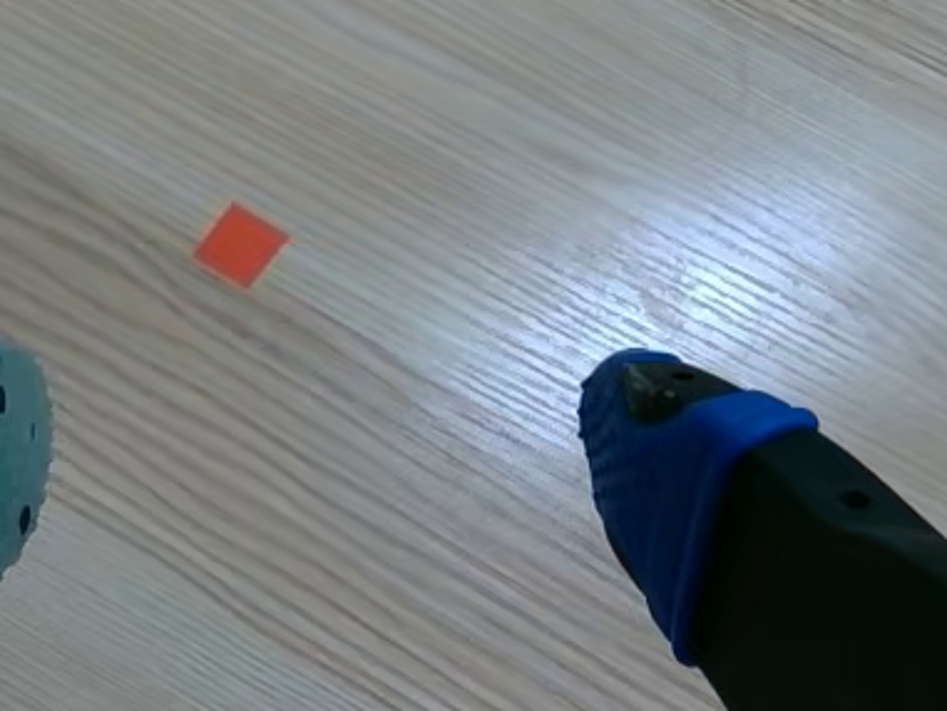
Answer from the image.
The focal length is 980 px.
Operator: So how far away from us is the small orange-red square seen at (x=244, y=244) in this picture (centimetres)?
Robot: 28.1 cm.
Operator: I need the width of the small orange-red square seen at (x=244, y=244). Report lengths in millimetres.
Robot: 20 mm.
